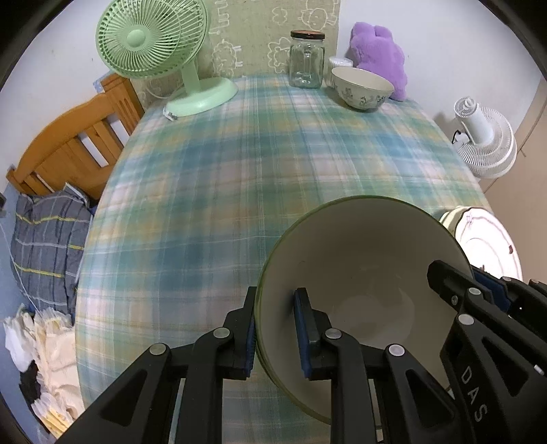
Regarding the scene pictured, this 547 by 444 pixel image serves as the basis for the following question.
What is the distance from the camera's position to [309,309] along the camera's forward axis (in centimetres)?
9.7

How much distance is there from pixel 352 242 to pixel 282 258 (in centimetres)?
5.7

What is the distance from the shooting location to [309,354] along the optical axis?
0.072 meters

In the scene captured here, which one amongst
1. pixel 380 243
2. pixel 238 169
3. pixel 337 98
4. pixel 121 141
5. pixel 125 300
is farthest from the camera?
pixel 121 141

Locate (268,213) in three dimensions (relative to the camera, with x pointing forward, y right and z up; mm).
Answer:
(236, -9, 28)

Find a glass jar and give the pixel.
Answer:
(306,58)

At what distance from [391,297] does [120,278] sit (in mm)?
289

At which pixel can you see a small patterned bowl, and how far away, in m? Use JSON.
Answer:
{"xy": [362, 87], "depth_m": 0.262}

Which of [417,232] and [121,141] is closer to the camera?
[417,232]

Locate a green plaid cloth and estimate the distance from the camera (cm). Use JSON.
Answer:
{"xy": [274, 164], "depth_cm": 27.0}

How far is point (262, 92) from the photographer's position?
1.220 ft

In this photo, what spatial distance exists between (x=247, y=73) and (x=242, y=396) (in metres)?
0.640

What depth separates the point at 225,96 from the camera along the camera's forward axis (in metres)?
0.357

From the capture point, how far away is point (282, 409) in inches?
5.79

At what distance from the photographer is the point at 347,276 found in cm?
14.8

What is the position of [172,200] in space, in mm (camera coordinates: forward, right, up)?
(251, -137, 50)

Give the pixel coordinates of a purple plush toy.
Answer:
[379,51]

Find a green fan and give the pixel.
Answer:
(154,41)

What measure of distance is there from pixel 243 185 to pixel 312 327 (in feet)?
0.682

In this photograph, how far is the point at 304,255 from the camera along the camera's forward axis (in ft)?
0.411

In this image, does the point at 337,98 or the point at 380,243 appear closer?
the point at 380,243

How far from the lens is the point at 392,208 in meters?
0.117
